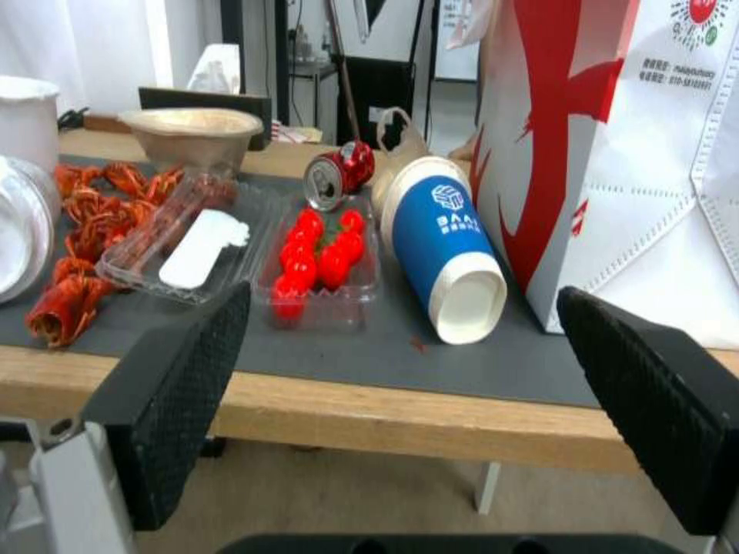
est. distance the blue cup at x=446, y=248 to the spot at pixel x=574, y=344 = 17.2 centimeters
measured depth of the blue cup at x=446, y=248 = 28.0 centimeters
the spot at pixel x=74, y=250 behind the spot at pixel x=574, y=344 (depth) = 21.1 centimeters
